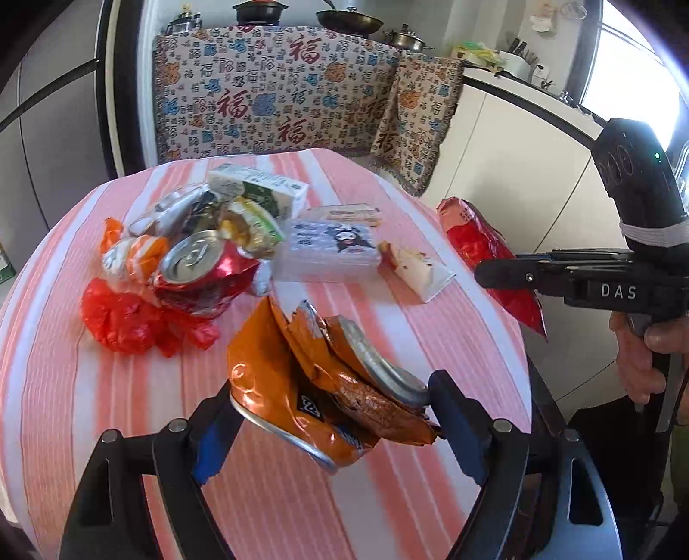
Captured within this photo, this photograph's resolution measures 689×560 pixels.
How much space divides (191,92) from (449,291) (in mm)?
1000

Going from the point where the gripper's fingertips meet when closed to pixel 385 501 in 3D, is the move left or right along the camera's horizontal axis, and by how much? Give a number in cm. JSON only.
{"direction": "right", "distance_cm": 3.1}

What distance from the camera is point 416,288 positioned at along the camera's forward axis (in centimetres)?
25.7

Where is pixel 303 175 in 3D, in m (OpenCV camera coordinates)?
(-0.057, -0.193, 0.386)

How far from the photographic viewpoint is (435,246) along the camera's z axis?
0.319 meters

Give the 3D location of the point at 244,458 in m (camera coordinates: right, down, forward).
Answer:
(-0.061, 0.105, 0.140)

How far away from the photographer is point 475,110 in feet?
2.106

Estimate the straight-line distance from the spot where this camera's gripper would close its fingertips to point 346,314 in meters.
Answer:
0.103

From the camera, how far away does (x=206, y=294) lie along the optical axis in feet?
0.553

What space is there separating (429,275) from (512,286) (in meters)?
0.111

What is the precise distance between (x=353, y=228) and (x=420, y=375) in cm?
15.8

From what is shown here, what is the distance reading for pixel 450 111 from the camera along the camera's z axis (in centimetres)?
72.6

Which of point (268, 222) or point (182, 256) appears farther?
point (268, 222)

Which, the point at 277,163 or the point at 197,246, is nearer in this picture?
the point at 197,246

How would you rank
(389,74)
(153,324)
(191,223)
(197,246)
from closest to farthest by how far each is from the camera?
1. (153,324)
2. (197,246)
3. (191,223)
4. (389,74)

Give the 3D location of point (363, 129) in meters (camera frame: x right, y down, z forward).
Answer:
(0.108, -0.744, 1.006)

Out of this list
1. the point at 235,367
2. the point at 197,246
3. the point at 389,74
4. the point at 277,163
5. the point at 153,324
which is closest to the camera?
the point at 235,367

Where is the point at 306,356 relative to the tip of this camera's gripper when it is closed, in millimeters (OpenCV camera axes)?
(-10, -16, -49)

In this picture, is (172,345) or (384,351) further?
(384,351)

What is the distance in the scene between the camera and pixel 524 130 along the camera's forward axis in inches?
20.40

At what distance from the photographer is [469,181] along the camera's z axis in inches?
30.90

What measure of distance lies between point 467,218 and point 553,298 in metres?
0.696

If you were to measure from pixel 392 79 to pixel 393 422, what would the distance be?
1238mm

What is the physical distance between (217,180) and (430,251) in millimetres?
270

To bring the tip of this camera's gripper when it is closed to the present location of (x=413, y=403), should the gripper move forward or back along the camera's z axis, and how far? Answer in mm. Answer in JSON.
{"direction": "back", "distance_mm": 45}

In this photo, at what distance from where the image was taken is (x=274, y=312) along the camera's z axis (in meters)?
0.094

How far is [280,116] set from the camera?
0.823 m
